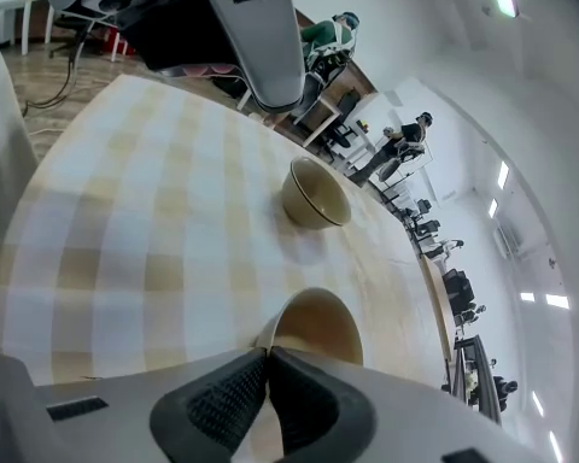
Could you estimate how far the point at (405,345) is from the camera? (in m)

0.360

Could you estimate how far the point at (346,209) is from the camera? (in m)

0.293

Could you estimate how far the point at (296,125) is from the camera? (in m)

3.105

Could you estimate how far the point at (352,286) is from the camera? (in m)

0.301

